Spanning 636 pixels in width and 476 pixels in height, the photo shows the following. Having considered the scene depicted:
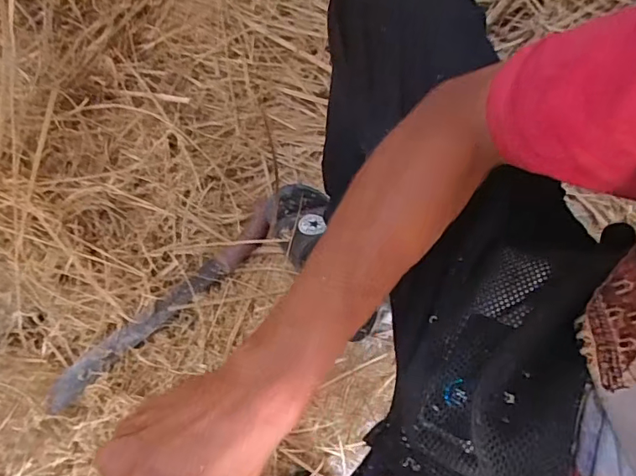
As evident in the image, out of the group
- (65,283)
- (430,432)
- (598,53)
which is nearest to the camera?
(598,53)

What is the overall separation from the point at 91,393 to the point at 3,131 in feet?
1.19

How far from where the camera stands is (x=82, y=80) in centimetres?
76.8

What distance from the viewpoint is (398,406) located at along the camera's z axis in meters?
0.40

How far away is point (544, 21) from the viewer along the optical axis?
945 millimetres

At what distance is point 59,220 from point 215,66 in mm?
343

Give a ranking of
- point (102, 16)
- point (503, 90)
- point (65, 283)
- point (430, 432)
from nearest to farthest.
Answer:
point (503, 90)
point (430, 432)
point (65, 283)
point (102, 16)

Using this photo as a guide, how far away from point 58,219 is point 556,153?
0.64 m

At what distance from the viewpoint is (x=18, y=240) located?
0.70 meters

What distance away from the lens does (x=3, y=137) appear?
2.188 feet

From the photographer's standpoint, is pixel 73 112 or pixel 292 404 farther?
pixel 73 112

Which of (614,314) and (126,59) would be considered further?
(126,59)

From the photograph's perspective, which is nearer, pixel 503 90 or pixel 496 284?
pixel 503 90

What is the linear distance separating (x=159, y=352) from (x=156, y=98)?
0.38 meters

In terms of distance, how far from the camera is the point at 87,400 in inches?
26.67

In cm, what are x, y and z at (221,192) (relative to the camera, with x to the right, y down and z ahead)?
(-15.2, -7.2, 81.4)

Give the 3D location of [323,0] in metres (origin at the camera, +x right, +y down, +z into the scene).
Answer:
(0.010, -0.418, 0.903)

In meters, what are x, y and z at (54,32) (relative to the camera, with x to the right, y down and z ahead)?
(-0.388, -0.303, 0.755)

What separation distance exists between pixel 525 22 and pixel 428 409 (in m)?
0.83

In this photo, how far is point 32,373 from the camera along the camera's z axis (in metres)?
0.70

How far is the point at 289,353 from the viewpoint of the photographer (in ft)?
0.94

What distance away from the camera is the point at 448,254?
17.25 inches

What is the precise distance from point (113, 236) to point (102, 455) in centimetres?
54.2
